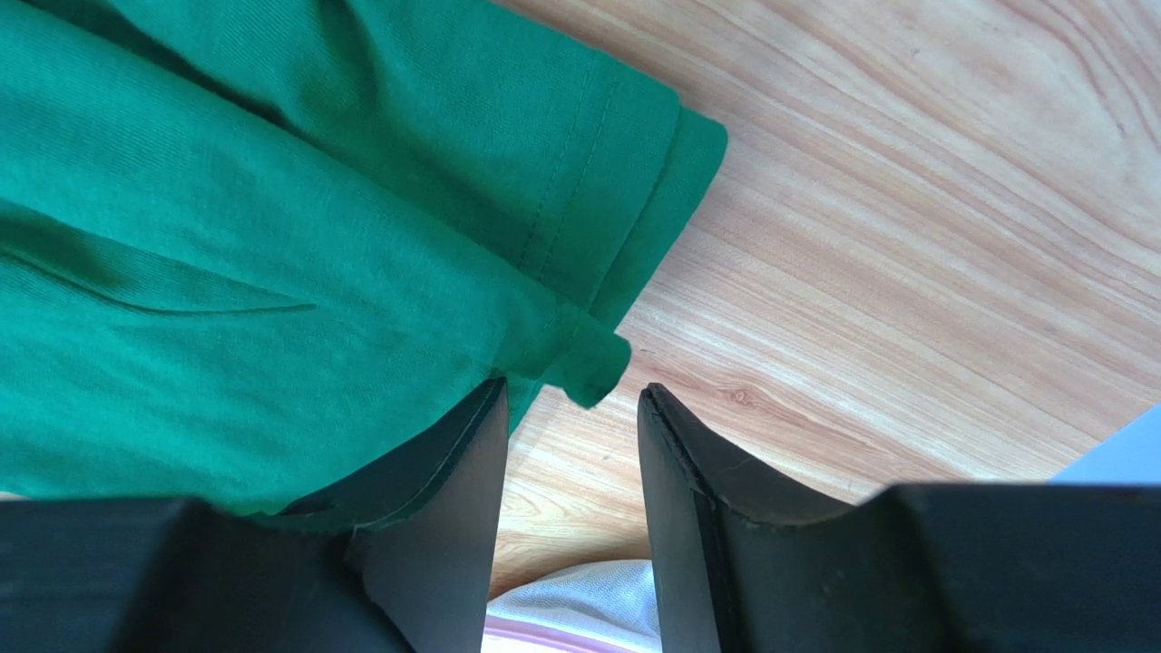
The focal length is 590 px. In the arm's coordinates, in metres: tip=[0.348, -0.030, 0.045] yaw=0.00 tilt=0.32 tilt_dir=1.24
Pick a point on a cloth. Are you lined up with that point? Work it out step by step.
Cloth: pixel (352, 196)
Spot straight below the gripper: (566, 363)
Offset right in the image ≈ -0.047 m
Offset up in the image ≈ 0.049 m
Image right, in the arm's axes = (cos(yaw), sin(yaw)) = (cos(0.00), sin(0.00)) = (1.000, 0.000)
Image up, in the arm's axes = (-sin(yaw), cos(yaw)) = (0.000, 1.000)
Move = offset right × image right + offset up × image up = -0.047 × (1.000, 0.000) + 0.049 × (0.000, 1.000) = (-0.047, 0.049) m
Goal = tip + move = (0.348, -0.030) + (-0.047, 0.049) = (0.301, 0.019) m
Length of the move = √((-0.047)² + 0.049²) = 0.068 m
Lined up (within 0.02 m)? 0.068 ≥ 0.02, so no
